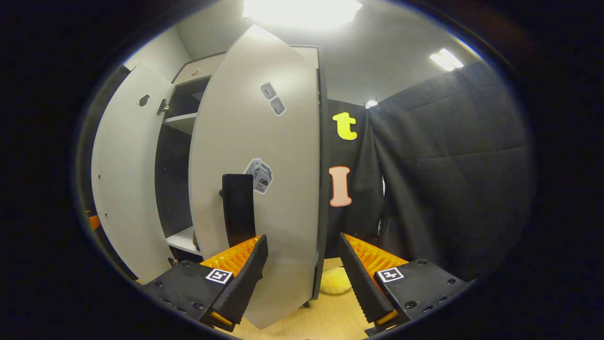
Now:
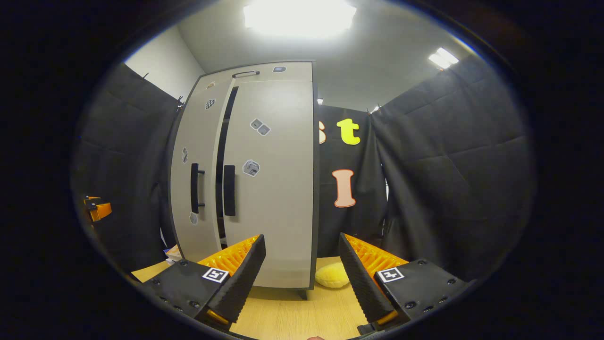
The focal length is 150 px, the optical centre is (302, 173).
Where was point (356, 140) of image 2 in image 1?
[353, 135]
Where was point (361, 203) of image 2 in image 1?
[357, 202]
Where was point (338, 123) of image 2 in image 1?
[334, 117]
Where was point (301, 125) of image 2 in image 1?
[306, 118]
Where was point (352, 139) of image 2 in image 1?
[349, 134]
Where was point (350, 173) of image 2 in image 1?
[346, 170]
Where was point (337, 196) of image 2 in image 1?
[333, 194]
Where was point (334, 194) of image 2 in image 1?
[329, 193]
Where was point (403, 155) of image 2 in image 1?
[403, 153]
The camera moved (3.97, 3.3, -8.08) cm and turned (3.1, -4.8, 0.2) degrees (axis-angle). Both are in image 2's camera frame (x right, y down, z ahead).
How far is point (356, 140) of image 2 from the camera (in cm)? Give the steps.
Same point in image 1: (353, 135)
Lens distortion: too large to triangulate
Estimated depth ≈ 116.3 cm
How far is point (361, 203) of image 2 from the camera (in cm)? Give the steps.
Same point in image 1: (357, 202)
Lens distortion: too large to triangulate
Estimated depth ≈ 104.4 cm
